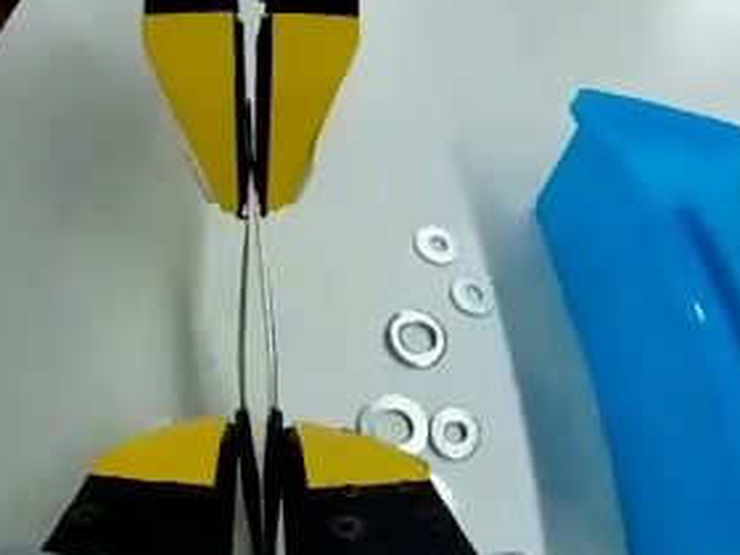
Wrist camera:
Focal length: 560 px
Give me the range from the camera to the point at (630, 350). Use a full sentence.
In camera coordinates, the point at (630, 350) has a depth of 0.157 m.
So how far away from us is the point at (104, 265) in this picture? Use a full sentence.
In this image, the depth of the point at (104, 265) is roughly 0.152 m.
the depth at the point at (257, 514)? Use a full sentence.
The range from the camera to the point at (257, 514) is 0.122 m.
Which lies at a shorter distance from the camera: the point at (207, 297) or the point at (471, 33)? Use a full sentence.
For the point at (207, 297) versus the point at (471, 33), closer to the camera is the point at (207, 297).
